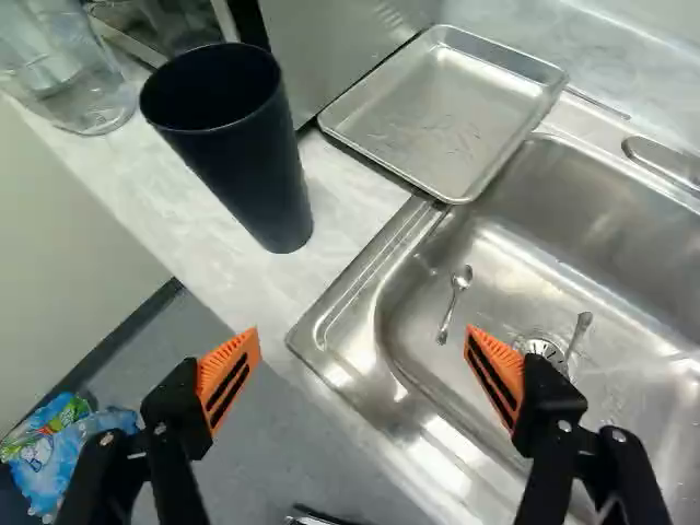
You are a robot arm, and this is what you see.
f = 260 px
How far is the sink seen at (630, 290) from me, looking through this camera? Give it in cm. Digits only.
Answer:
44.2
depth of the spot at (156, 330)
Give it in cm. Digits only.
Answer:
112.4
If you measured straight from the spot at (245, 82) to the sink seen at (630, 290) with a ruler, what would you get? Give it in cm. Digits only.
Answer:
63.1
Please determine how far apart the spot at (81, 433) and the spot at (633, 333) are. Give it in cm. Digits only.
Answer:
152.6
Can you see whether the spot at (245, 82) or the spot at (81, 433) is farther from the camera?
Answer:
spot at (81, 433)
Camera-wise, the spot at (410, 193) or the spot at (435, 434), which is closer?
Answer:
spot at (435, 434)
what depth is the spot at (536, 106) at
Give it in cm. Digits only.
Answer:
38.3
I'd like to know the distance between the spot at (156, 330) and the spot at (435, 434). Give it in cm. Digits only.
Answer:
131.8
